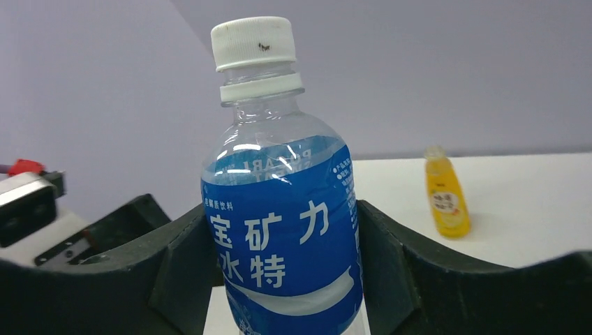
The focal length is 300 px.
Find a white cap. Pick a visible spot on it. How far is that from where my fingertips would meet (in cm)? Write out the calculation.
Where the fingertips would meet: pixel (287, 204), depth ≈ 14.9 cm
White cap: pixel (251, 40), depth ≈ 10.8 cm
Forward = object depth - fingertip depth = 10.8 - 14.9 = -4.1 cm
Right of the fingertips ≈ -1.2 cm
Down from the fingertips ≈ -6.4 cm
Total distance = sqrt(forward^2 + right^2 + down^2) = sqrt((-4.1)^2 + (-1.2)^2 + (-6.4)^2) = 7.7 cm
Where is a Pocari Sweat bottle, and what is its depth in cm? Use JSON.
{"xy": [278, 195], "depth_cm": 9.8}
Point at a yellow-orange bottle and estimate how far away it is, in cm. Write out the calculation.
Position in the image: (445, 191)
Edge pixels: (428, 196), (460, 188)
Size in pixels = sqrt((460 - 428)^2 + (196 - 188)^2) = 33 px
True size ≈ 5.6 cm
Distance = focal length * true size / size in pixels = 300 * 5.6 / 33 = 50.9 cm
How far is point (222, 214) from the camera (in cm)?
10.4
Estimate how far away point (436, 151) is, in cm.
51.1
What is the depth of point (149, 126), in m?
0.75
